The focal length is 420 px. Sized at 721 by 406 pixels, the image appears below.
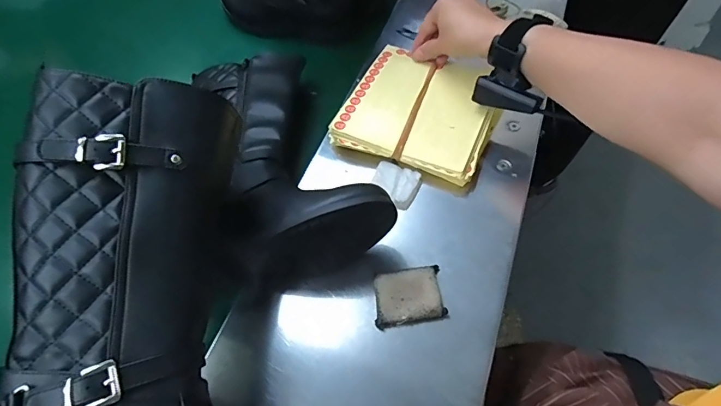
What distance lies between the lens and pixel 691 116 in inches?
12.56

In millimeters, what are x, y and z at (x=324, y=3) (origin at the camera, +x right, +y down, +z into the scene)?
(-50, -279, 592)

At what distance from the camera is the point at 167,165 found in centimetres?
30.0

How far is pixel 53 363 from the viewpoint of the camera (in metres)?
0.260

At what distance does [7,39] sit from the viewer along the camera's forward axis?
100.9 cm

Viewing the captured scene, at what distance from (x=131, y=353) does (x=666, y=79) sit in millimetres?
433

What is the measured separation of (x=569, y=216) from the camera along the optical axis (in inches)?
47.61

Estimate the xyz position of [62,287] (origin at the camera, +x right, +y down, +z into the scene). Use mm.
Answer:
(-193, 55, 274)

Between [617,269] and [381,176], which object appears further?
[617,269]

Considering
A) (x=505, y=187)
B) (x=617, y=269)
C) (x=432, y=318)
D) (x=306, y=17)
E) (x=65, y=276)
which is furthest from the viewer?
(x=617, y=269)

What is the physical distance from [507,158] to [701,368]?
102.7 cm

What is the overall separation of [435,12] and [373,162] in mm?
185

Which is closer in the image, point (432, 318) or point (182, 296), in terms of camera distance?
point (182, 296)

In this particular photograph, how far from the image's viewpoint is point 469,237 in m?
0.437

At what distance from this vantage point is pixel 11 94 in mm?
1009

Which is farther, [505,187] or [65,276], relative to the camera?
[505,187]

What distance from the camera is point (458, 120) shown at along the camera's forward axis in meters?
0.482

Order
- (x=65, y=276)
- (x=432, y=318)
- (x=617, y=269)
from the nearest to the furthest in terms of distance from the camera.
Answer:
(x=65, y=276), (x=432, y=318), (x=617, y=269)

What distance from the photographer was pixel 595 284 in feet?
3.929

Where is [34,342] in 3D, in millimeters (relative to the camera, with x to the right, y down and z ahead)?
(-206, 88, 266)

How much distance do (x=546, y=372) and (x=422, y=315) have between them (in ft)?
0.603

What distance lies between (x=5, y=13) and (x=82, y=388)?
3.807 feet

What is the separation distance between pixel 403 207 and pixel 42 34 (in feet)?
3.696
